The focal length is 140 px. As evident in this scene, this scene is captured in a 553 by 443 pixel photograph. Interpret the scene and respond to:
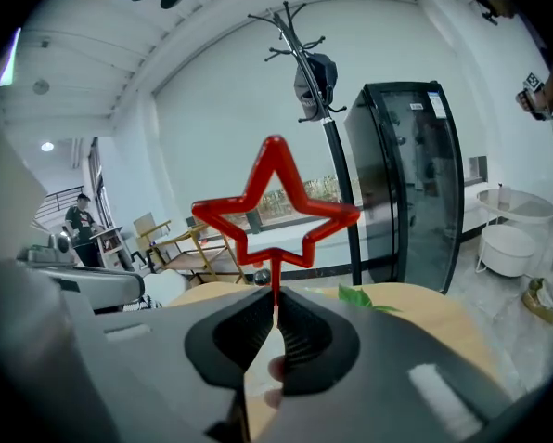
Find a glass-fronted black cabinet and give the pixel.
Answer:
(411, 182)

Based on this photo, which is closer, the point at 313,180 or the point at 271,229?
the point at 313,180

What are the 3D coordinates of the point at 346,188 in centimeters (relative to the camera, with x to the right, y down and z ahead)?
(27.9, -12.9, 51.5)

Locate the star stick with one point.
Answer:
[276, 258]

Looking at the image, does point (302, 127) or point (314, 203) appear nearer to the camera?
point (314, 203)

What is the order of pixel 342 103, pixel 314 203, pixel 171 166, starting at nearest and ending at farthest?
pixel 314 203 < pixel 342 103 < pixel 171 166

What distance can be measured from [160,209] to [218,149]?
94.4cm

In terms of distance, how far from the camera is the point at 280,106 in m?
0.863

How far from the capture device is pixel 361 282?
613mm

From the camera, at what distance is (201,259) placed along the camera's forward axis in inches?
36.41

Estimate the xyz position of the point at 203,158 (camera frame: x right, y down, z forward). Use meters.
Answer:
(-0.683, -0.586, 1.162)

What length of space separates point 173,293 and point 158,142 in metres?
1.618

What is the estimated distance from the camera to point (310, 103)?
1.630ft

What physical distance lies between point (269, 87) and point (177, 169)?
1.203 meters

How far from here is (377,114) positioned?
329 millimetres

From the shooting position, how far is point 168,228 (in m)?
1.127

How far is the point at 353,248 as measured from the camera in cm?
57.7

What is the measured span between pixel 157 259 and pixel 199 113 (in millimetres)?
1404

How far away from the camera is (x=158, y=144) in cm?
121.1
